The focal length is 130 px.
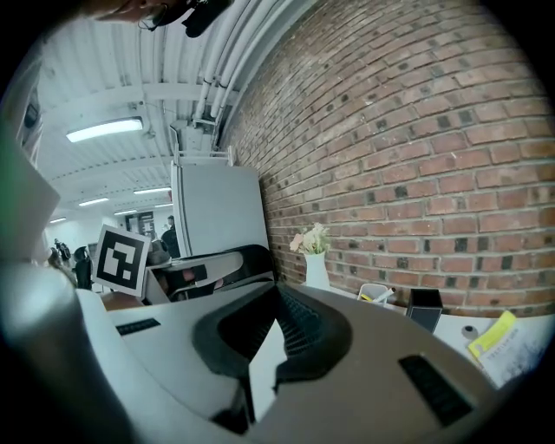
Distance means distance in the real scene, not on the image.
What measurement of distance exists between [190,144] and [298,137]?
2158 millimetres

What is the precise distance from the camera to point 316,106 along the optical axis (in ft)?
1.603

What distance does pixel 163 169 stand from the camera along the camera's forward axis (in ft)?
8.694

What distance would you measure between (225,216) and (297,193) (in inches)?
17.35

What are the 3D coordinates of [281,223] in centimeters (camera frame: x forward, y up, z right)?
(86.1, -1.8, 1.9)

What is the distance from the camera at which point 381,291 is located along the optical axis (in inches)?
14.10

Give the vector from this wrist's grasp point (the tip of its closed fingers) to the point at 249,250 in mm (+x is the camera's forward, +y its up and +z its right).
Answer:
(656, -125, -168)

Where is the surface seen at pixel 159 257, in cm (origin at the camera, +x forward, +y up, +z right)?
(12.4, -4.4, -14.4)

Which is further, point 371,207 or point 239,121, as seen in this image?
point 239,121

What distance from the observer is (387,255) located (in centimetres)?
37.5

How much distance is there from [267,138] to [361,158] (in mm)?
684

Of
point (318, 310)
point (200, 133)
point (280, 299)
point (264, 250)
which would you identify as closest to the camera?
point (318, 310)

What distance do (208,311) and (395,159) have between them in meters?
0.537

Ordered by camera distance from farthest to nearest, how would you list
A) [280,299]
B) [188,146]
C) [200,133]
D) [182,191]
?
[188,146]
[200,133]
[182,191]
[280,299]

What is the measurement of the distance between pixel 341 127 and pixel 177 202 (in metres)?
0.848

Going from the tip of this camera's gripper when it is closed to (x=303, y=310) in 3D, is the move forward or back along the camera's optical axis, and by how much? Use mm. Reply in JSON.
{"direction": "back", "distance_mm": 35}

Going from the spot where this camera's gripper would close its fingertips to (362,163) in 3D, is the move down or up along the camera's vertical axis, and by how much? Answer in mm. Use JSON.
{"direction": "up", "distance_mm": 258}

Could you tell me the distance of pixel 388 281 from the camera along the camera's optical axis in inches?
14.66

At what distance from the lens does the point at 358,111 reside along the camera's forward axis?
0.355 meters

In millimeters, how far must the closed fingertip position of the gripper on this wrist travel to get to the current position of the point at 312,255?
358

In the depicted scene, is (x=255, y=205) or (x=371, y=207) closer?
(x=371, y=207)

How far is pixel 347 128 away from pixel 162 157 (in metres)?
3.617

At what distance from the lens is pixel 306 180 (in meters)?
0.632

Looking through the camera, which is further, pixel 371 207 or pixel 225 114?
pixel 225 114

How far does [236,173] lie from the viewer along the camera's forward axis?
803mm

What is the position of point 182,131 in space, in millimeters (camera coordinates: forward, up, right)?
(1487, 1352, -1453)

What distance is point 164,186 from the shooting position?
303.5 centimetres
